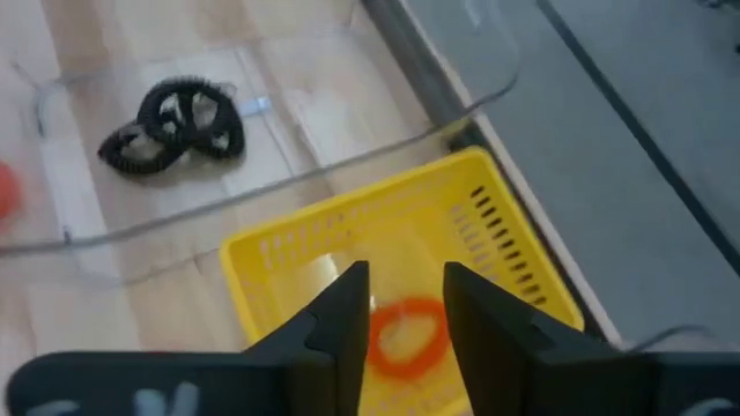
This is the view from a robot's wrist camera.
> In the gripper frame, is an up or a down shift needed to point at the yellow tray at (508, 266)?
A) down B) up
A
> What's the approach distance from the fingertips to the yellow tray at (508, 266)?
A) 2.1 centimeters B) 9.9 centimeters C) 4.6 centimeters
B
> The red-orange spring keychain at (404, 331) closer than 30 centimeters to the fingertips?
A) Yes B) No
A
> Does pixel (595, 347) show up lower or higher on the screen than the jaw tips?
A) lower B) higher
A
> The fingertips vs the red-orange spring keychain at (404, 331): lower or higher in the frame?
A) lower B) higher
B
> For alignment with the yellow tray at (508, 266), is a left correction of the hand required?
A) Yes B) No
B
